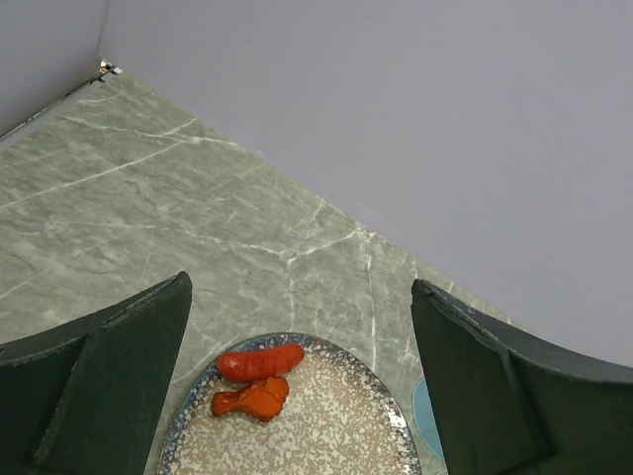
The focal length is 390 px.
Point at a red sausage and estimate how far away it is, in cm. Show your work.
Position in the image: (242, 366)
Endpoints: (259, 351), (263, 379)
Apparent span = sqrt((263 - 259)^2 + (379 - 351)^2) = 28 px
Actual span: about 2.6 cm
Distance from the camera = focal length * actual span / apparent span = 390 * 2.6 / 28 = 36.2 cm
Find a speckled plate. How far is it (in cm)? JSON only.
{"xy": [341, 425], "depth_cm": 40.6}
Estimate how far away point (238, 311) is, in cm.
42.6
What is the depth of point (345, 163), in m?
0.58
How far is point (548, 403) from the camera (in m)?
0.06
